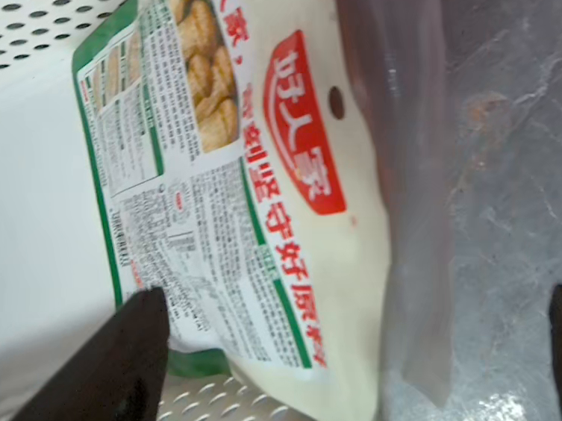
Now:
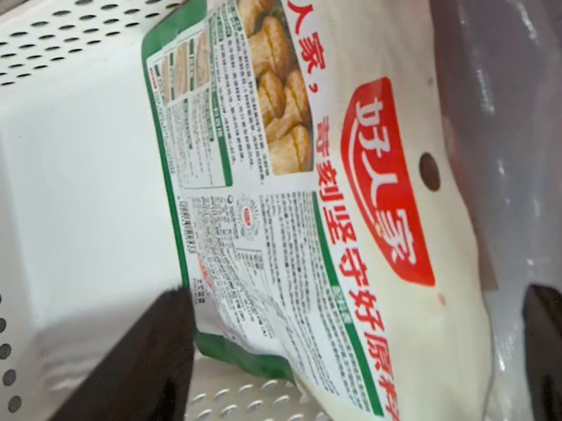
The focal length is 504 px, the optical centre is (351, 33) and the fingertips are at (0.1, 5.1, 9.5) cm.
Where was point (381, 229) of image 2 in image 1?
[300, 171]
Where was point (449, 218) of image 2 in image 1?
[353, 140]
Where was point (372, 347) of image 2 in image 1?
[299, 298]
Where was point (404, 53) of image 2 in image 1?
[312, 1]
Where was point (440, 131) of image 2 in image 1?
[343, 62]
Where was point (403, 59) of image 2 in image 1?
[311, 7]
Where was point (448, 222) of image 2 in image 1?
[353, 143]
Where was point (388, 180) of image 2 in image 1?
[303, 122]
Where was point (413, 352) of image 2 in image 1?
[334, 285]
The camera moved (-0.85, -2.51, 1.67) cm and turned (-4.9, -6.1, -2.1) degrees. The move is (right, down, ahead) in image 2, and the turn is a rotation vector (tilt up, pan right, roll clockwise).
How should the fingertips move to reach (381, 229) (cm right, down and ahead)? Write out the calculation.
In image 1: (300, 171)
Lens distortion: small
Corrected for the turn = (300, 171) rotated by (4.9, 6.1, 2.1) degrees = (350, 124)
Shift in y = 124 − 229 = -105 px
Pixels from centre = 124 − 33 = 91 px
Depth = (focal length × move down − pixels from centre × move ahead) / shift = (504 × (-2.51) − 91 × 1.67) / (-105) = (-1265.04 − 151.97) / (-105) = -1417.01 / (-105) = 13.5 cm
Right of the camera ≈ 0.8 cm
Down from the camera ≈ 4.9 cm
Offset = (right, down, depth) − fingertips = (0.8, 4.9, 13.5) − (0.1, 5.1, 9.5) = (0.7, -0.2, 4.0) cm
Between the fingers? no
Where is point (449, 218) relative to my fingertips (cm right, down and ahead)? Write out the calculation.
In image 1: (353, 140)
Lens distortion: small
Corrected for the turn = (353, 140) rotated by (4.9, 6.1, 2.1) degrees = (403, 97)
Shift in y = 97 − 218 = -121 px
Pixels from centre = 97 − 33 = 64 px
Depth = (focal length × move down − pixels from centre × move ahead) / shift = (504 × (-2.51) − 64 × 1.67) / (-121) = (-1265.04 − 106.88) / (-121) = -1371.92 / (-121) = 11.3 cm
Right of the camera ≈ 2.2 cm
Down from the camera ≈ 3.9 cm
Offset = (right, down, depth) − fingertips = (2.2, 3.9, 11.3) − (0.1, 5.1, 9.5) = (2.1, -1.2, 1.8) cm
Between the fingers? no
